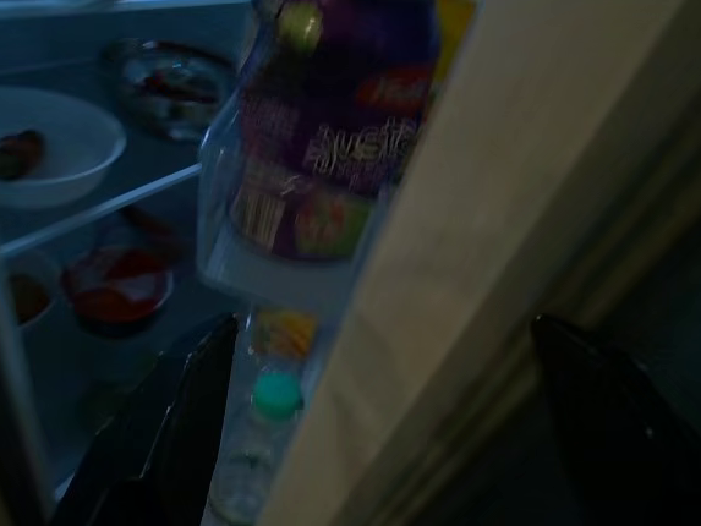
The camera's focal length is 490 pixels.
Work out how far the spot at pixel (604,264) is from the camera's viewpoint.
=> Its depth is about 0.097 meters.
How far does the spot at pixel (600,267) lie from the point of view of this shot?
=> I'd estimate 0.098 meters.
How far away from the viewer does the spot at pixel (593,366) sit?
=> That's 0.085 meters.
Work out how far the spot at pixel (229,325) is from the camera's viewpoint.
=> It's 0.103 meters away.
Work out how far the spot at pixel (675,173) is from the camera's viewpoint.
=> I'd estimate 0.087 meters.
